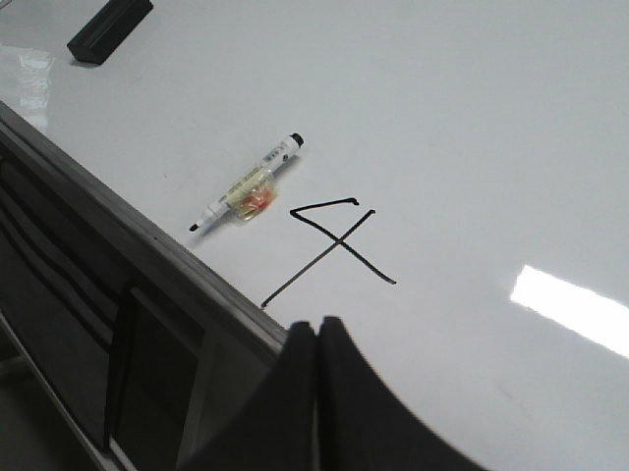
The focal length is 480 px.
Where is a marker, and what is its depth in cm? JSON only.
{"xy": [252, 193], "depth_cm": 43.7}
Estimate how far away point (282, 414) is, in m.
0.075
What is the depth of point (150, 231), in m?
0.459
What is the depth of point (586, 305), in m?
0.323
